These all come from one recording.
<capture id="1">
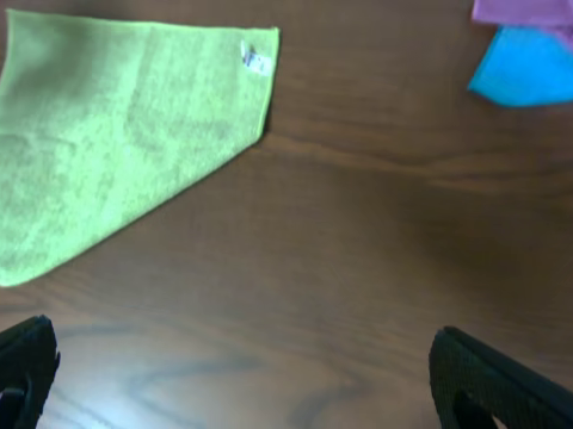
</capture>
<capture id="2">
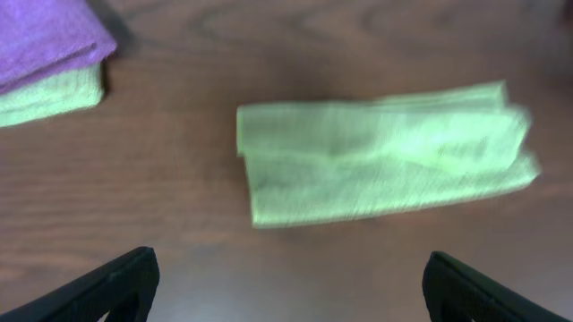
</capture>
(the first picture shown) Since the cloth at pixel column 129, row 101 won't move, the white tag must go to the left in the image to meet it.
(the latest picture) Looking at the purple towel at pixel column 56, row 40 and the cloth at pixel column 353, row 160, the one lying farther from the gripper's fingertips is the purple towel.
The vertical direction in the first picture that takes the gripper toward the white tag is up.
